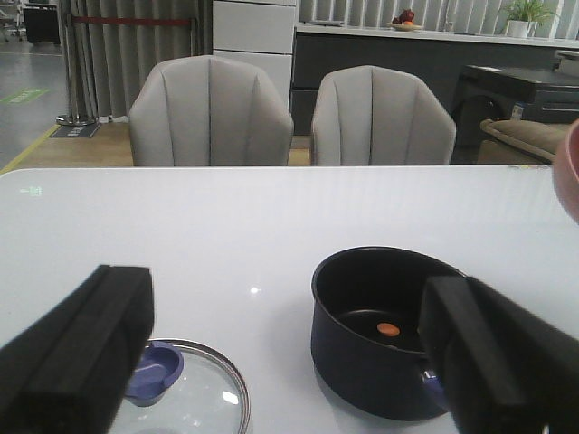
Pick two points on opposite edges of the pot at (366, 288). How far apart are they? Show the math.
Real size ≈ 17.4 cm
Opposite edges: (370, 412), (390, 248)
Size in the image = √((390 - 370)² + (412 - 248)²) = 165 px
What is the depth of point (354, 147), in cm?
146.2
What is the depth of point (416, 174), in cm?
99.8
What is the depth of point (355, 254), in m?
0.499
